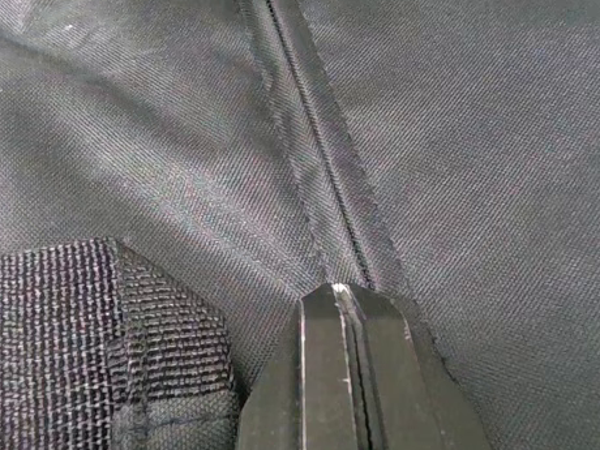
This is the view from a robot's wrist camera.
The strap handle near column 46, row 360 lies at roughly 0.09 m from the camera.
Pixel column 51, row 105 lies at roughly 0.13 m from the camera.
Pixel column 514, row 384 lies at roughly 0.09 m from the camera.
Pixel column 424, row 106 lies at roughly 0.12 m from the camera.
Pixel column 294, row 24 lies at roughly 0.13 m from the camera.
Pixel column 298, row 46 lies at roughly 0.13 m from the camera.
